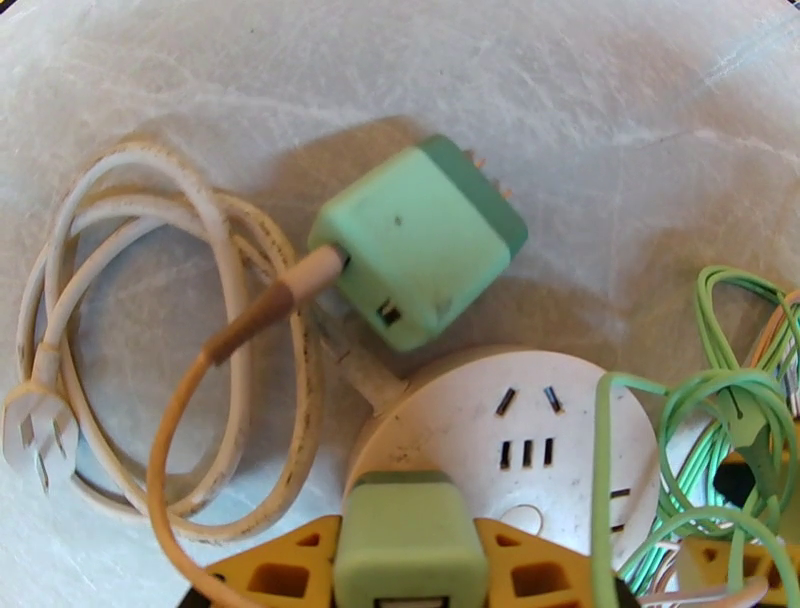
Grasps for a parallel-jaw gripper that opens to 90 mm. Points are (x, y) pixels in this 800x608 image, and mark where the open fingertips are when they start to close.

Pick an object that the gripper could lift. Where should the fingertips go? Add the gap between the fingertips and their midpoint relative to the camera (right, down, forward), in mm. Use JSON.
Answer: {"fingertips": [[310, 190], [456, 355]], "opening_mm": 66, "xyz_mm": [-6, -15, 122]}

